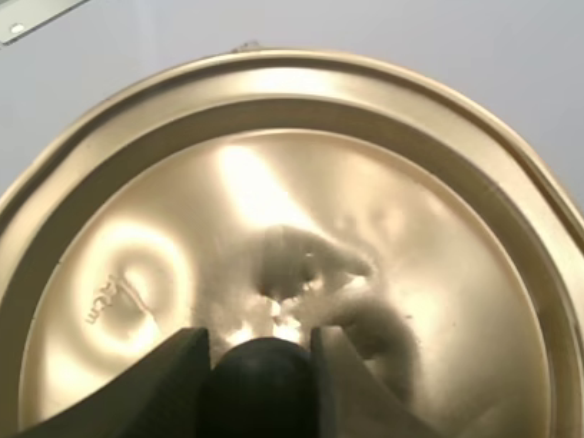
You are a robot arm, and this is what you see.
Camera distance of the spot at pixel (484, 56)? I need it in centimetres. 34.7 cm
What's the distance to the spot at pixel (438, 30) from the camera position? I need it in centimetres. 34.7 cm
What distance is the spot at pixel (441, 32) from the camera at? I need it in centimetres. 34.7 cm
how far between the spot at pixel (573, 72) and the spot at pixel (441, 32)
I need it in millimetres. 90 mm
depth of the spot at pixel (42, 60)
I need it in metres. 0.348 m
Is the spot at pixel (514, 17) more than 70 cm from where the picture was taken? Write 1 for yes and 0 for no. 0
